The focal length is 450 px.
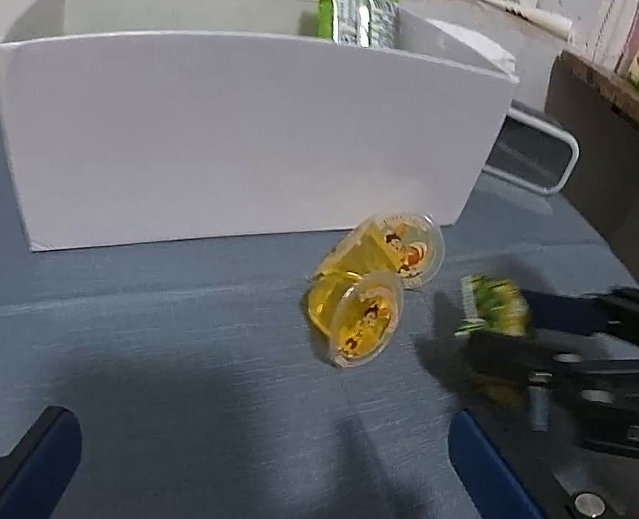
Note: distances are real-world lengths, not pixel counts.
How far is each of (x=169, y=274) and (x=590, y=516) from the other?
211mm

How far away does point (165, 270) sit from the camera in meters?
0.224

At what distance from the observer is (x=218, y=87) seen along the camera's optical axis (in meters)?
0.186

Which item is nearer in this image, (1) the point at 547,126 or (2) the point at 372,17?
(2) the point at 372,17

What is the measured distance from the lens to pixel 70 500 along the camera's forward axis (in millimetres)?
129

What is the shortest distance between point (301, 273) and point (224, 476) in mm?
121

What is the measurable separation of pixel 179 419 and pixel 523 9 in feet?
2.912

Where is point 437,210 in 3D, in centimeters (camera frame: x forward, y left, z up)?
(30.3, -8.2, 3.4)

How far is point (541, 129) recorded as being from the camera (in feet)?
1.198

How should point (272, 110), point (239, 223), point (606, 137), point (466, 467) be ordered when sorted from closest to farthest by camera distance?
point (466, 467) < point (272, 110) < point (239, 223) < point (606, 137)

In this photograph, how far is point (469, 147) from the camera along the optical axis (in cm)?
26.8

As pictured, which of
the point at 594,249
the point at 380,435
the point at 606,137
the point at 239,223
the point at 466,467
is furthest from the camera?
the point at 606,137

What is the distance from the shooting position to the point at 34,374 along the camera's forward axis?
0.161 metres

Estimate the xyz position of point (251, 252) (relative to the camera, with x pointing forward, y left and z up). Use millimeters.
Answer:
(249, 38, 4)

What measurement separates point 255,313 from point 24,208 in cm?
13.2

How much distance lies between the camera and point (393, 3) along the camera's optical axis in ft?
1.125

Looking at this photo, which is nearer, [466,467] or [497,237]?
[466,467]

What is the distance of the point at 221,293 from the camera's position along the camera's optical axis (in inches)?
8.77

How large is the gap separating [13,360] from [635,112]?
0.775 meters

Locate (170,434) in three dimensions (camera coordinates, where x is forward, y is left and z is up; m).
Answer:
(0.162, 0.058, -0.070)

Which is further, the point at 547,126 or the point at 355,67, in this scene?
the point at 547,126

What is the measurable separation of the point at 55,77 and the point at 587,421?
0.791ft

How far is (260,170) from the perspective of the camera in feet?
0.749
